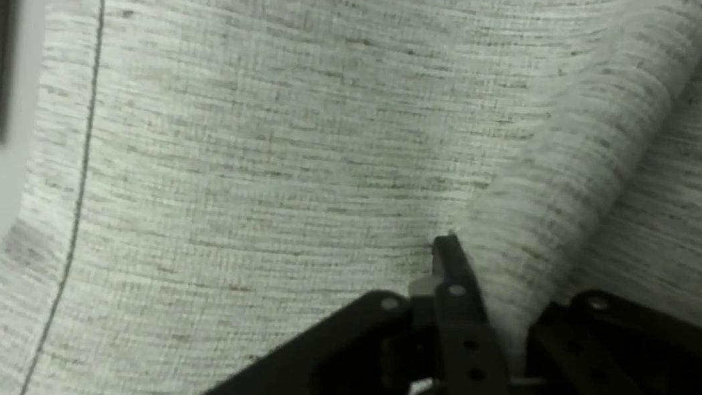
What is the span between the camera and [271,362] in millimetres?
99

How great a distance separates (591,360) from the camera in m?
0.091

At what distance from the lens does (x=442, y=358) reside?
93mm

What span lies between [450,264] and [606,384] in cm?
6.1

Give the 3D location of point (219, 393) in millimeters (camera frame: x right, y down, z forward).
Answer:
(-24, 36, 91)

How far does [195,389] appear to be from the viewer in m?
0.157

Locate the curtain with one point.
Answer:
(271, 164)

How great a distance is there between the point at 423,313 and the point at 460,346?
2.8cm

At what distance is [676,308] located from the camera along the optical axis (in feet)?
0.471

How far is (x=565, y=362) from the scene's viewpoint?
9.0 centimetres

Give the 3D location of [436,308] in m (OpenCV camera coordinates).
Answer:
(0.021, 0.027, 0.118)

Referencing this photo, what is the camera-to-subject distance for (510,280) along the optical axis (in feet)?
0.411

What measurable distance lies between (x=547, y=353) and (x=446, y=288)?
3.6 cm

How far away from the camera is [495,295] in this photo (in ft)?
0.405
